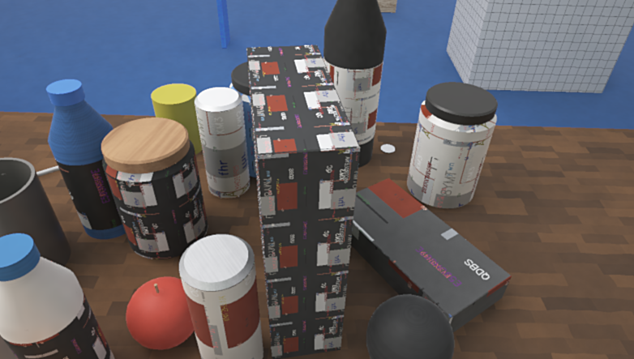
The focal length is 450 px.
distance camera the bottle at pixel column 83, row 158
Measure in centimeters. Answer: 44.6cm.
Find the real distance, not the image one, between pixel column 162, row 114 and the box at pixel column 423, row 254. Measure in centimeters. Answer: 38.1cm.
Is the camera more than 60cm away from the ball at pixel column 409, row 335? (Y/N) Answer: N.
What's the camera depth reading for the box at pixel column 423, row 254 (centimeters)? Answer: 45.9cm.
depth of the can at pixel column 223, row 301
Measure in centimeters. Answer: 31.3cm.
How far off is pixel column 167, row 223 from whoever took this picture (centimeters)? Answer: 45.8cm.
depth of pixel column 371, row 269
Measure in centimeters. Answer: 48.9cm.
